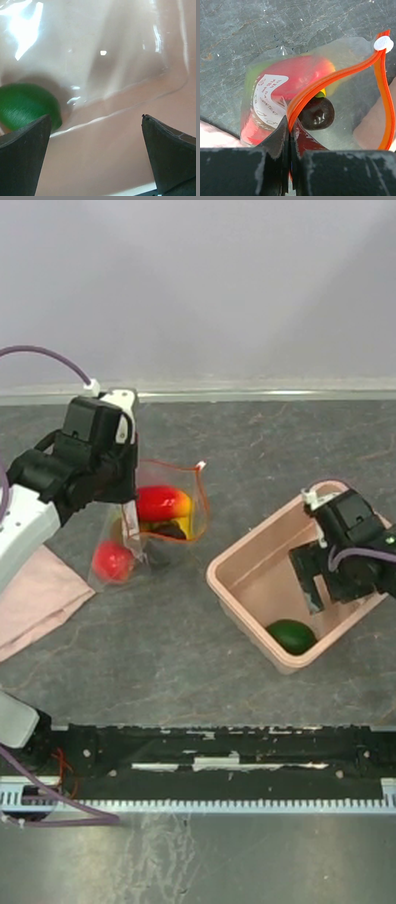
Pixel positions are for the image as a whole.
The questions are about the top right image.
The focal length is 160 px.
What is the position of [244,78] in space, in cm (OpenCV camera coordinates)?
(-11.3, -4.2, 33.3)

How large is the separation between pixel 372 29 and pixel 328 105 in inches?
9.01

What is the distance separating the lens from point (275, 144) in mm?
82

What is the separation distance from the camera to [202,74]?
12.61 inches

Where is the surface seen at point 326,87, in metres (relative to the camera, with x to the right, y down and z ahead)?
(0.064, -0.024, 0.362)

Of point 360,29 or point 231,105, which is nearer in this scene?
point 231,105

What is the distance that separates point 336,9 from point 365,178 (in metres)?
0.386

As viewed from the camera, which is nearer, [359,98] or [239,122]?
[239,122]

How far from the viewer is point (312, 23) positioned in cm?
34.3

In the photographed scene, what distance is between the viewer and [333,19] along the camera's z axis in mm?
348

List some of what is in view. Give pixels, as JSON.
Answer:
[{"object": "zipper", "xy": [339, 75]}]

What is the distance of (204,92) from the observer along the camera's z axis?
12.75 inches

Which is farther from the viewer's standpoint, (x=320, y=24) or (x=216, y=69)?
(x=320, y=24)

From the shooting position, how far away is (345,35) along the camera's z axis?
355 millimetres

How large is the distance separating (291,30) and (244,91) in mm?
164

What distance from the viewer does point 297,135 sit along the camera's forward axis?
0.314 feet

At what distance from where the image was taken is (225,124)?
0.336 m

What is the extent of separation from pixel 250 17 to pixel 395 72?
351 mm
